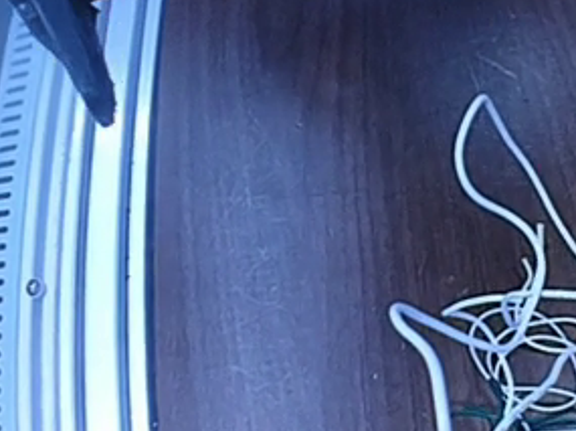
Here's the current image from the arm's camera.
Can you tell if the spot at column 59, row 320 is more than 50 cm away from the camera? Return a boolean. False
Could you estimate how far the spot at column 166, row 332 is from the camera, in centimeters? Around 36.7 cm
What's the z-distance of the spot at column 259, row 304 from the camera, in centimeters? Around 35.6 cm
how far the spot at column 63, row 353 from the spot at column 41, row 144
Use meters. Around 0.135 m
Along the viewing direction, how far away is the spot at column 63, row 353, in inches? Around 15.0 in
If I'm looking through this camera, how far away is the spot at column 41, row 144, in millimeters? Around 429 mm
